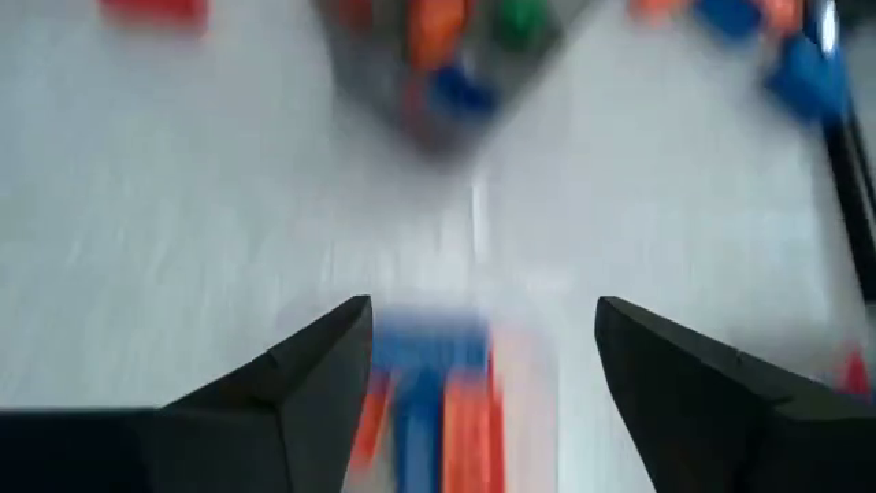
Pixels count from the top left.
Is the statement 'the blue block at pixel (808, 84) is to the left of the gripper, as the camera sees it' true or false? Format: JSON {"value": "false"}
Which side of the blue block at pixel (808, 84) do I put my fingers on to slide it closer to the gripper, right or left, in the camera view? Format: JSON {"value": "right"}
